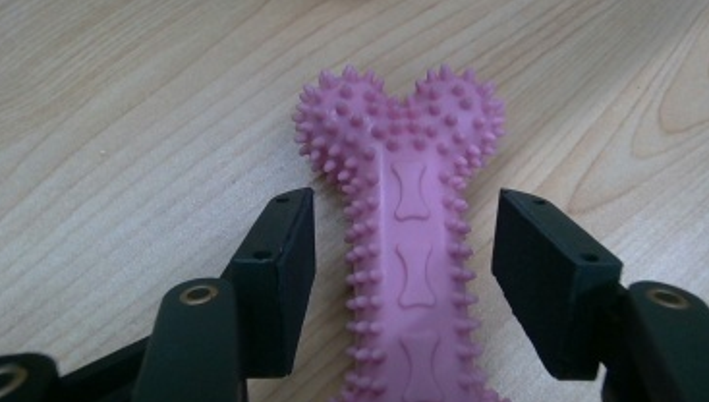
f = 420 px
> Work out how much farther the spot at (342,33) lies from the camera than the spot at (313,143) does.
54mm
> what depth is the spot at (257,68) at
145mm
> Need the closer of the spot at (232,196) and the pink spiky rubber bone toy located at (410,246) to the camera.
the pink spiky rubber bone toy located at (410,246)
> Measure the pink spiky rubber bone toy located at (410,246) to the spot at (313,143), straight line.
33mm
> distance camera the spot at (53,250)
127mm
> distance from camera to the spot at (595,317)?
69mm
